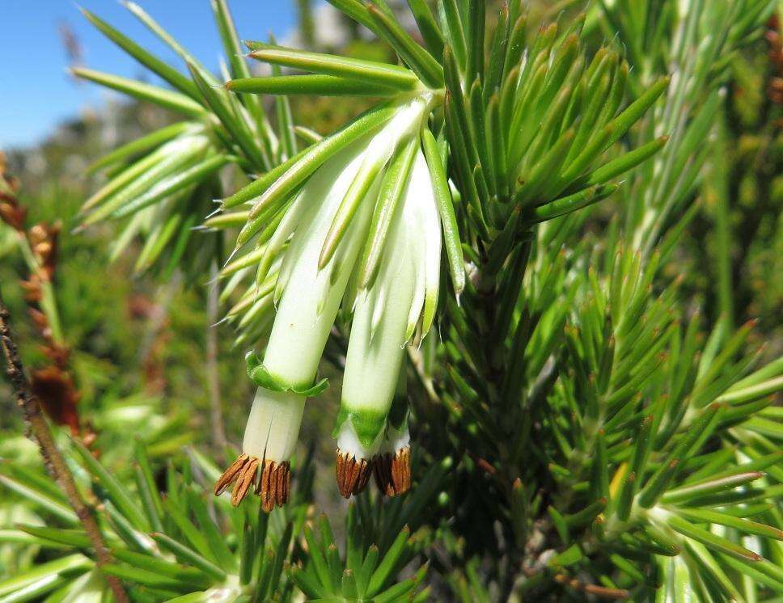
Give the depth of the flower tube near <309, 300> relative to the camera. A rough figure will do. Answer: The scene depth at the flower tube near <309, 300> is 52 millimeters.
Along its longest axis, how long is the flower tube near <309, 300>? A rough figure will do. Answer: A ruler laid along the flower tube near <309, 300> would read about 29 millimeters.
